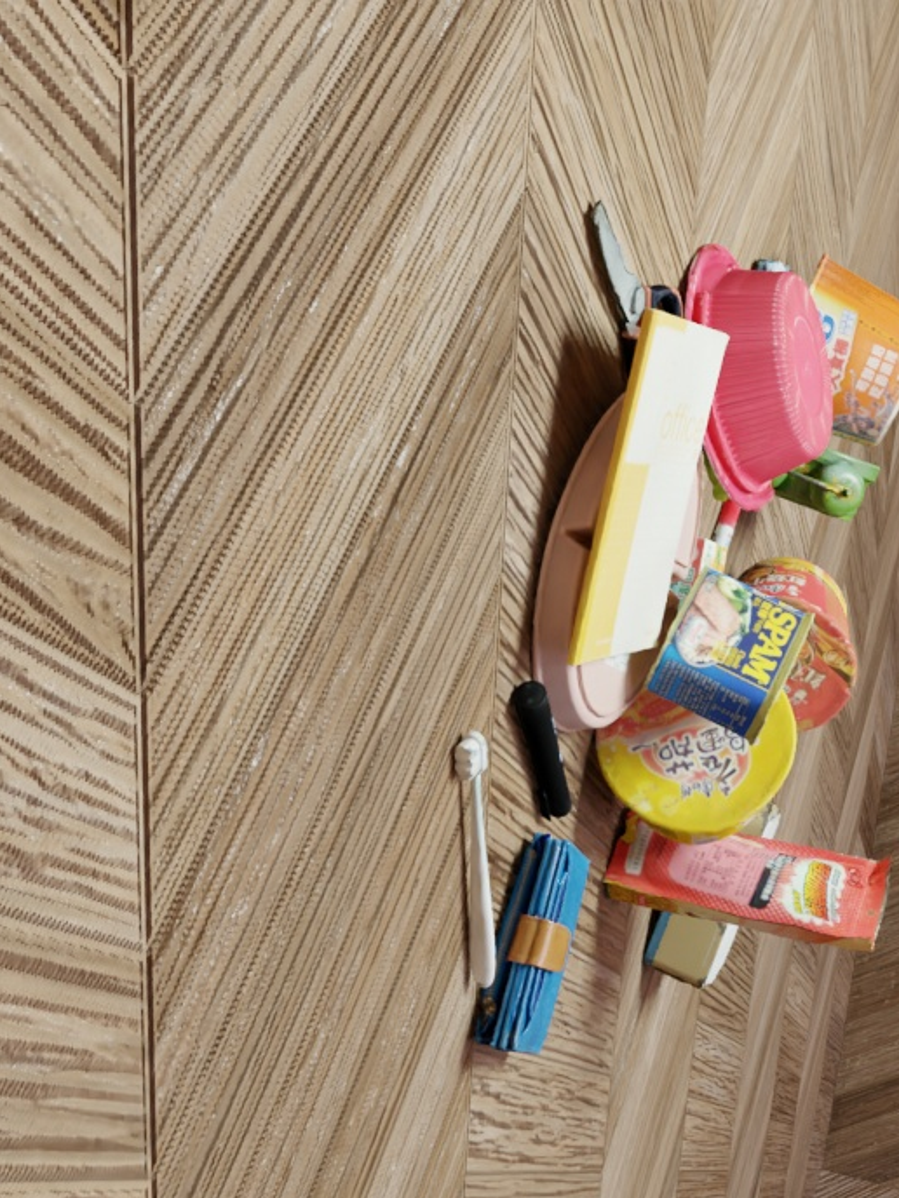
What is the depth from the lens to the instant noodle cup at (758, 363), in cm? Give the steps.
Opposite edges: (718, 244), (754, 511)
Actual size across the view ~ 19.6 cm
Apparent size = sqrt((754 - 718)**2 + (511 - 244)**2) = 269 px
Focal length ~ 1600 px
Distance from the camera = focal length * actual size / apparent size = 1600 * 19.6 / 269 = 116.6 cm
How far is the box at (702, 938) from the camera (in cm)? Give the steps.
Opposite edges: (771, 804), (697, 988)
Actual size across the view ~ 17.5 cm
Apparent size = sqrt((771 - 697)**2 + (988 - 804)**2) = 198 px
Distance from the camera = focal length * actual size / apparent size = 1600 * 17.5 / 198 = 141.4 cm
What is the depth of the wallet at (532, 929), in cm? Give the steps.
Opposite edges: (560, 838), (506, 1051)
Actual size across the view ~ 13.8 cm
Apparent size = sqrt((560 - 506)**2 + (1051 - 838)**2) = 220 px
Distance from the camera = focal length * actual size / apparent size = 1600 * 13.8 / 220 = 100.4 cm
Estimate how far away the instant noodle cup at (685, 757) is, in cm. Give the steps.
Opposite edges: (595, 748), (797, 748)
Actual size across the view ~ 14.5 cm
Apparent size = 797 - 595 = 202 px
Distance from the camera = focal length * actual size / apparent size = 1600 * 14.5 / 202 = 114.9 cm
